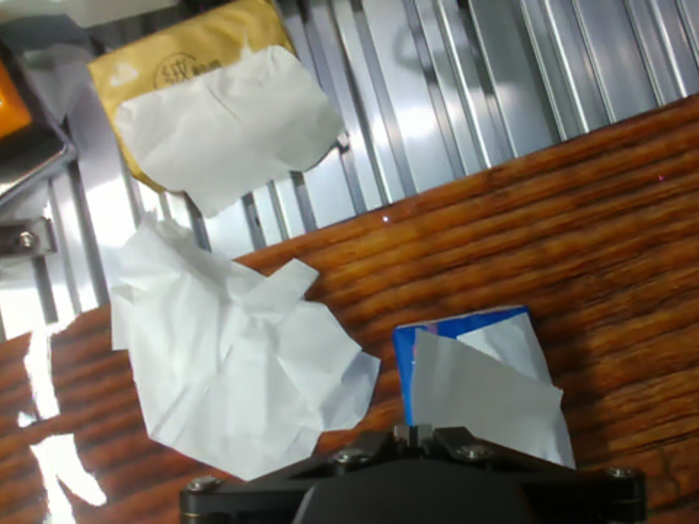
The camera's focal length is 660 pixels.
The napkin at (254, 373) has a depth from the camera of 44.2cm.
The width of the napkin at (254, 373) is 13.6cm.
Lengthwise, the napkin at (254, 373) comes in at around 19.3cm.
